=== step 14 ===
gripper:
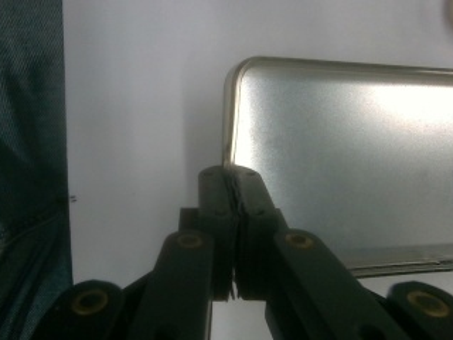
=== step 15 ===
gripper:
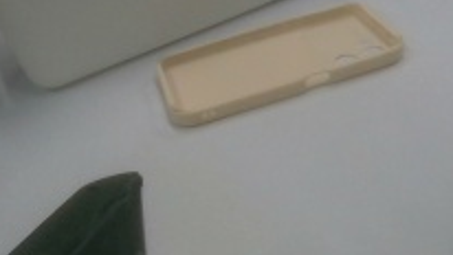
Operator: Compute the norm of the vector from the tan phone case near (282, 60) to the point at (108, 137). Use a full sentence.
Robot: The tan phone case near (282, 60) and the point at (108, 137) sit about 13.3 cm from each other.
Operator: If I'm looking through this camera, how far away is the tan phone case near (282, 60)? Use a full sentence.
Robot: The z-distance from the camera to the tan phone case near (282, 60) is 35.1 cm.
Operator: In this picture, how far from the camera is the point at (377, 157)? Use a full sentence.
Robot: From the viewpoint of this photo, the point at (377, 157) is 26.2 cm away.
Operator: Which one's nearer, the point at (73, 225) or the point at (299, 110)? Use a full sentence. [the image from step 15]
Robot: Out of the point at (73, 225) and the point at (299, 110), closest to the camera is the point at (73, 225).
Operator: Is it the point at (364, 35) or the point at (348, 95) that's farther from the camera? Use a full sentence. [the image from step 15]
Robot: Comparing the point at (364, 35) with the point at (348, 95), the object at greater depth is the point at (364, 35).
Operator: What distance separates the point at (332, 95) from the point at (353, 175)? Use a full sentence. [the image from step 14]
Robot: Going straight from the point at (332, 95) to the point at (353, 175) covers 3.3 cm.
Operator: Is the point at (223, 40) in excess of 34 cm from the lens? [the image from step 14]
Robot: nope
